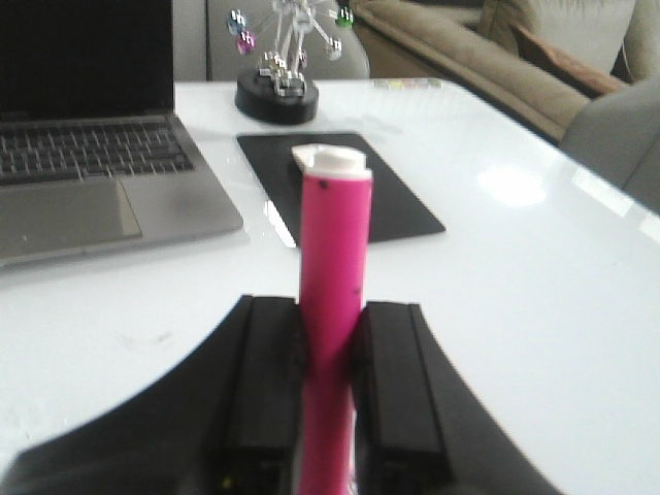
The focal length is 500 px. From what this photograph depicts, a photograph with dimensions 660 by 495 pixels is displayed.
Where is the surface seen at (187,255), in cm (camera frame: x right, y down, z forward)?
(-11.5, 2.5, 40.7)

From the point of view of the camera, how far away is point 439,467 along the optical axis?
0.070 meters

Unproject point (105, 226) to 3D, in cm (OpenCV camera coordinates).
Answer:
(-17.7, 0.2, 40.1)

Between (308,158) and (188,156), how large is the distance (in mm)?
121

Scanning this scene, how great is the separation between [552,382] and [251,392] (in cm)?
36.1

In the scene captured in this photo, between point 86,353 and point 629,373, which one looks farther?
point 629,373

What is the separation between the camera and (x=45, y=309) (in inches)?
13.32

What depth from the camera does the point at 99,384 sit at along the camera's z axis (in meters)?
0.305

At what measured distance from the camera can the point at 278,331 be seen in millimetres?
102

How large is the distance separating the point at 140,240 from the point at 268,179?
0.517ft

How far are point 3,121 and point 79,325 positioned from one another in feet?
0.874

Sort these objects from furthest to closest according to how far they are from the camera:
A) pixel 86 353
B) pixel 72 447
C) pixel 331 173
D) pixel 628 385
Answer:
pixel 628 385, pixel 86 353, pixel 331 173, pixel 72 447

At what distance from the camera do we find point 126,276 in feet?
1.233

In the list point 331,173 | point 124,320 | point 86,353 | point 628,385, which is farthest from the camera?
point 628,385

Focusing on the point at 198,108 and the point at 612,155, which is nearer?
the point at 198,108

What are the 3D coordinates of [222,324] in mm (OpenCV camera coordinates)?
(-22, 20, 101)

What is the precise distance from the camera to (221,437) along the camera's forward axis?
0.074 m

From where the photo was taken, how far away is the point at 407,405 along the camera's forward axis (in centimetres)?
8.0

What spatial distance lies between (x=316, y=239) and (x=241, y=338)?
24 mm

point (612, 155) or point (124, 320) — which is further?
point (612, 155)

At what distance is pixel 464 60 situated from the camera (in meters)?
1.329

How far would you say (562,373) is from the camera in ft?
1.285

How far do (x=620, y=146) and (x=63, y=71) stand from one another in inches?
31.32
